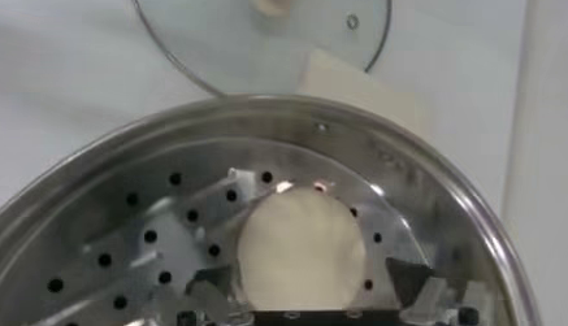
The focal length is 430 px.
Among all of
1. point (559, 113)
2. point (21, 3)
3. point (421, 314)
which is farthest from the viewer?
point (559, 113)

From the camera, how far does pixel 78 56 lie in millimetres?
368

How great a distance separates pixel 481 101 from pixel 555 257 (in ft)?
0.65

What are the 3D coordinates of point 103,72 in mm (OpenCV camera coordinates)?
(-155, -78, 372)

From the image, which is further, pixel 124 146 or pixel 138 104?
pixel 138 104

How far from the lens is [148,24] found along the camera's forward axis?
0.39 m

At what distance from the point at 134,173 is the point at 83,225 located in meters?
0.04

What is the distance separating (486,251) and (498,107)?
33.3 cm

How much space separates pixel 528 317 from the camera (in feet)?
0.82

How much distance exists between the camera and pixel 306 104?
228mm

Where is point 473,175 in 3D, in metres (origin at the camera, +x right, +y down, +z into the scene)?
(0.226, 0.016, 0.504)

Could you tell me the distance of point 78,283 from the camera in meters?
0.22

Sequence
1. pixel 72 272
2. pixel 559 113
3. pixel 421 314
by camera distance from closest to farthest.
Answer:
pixel 421 314
pixel 72 272
pixel 559 113

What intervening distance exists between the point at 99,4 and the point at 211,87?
4.67 inches

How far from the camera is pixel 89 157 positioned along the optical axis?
0.675 ft

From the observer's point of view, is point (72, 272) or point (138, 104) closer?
point (72, 272)

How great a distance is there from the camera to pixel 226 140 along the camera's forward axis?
24.6 cm

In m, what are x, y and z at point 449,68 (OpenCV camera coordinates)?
(0.197, -0.113, 0.509)

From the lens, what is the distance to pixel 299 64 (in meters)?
0.44

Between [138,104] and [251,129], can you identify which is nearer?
[251,129]

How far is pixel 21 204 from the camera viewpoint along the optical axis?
0.533 feet

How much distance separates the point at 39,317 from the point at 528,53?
0.60 metres

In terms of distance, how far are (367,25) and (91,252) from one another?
1.225 ft
